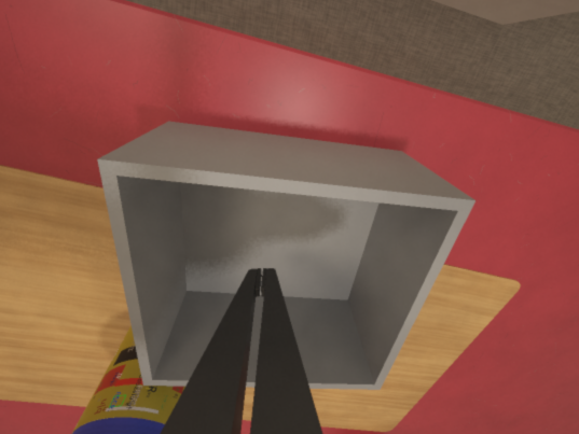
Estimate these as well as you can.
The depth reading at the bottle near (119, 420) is 0.15 meters.
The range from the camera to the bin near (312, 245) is 0.21 meters.
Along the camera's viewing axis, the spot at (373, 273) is 0.20 meters out.
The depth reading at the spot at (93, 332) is 0.25 meters.
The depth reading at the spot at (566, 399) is 0.36 meters.
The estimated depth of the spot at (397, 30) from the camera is 0.87 meters.
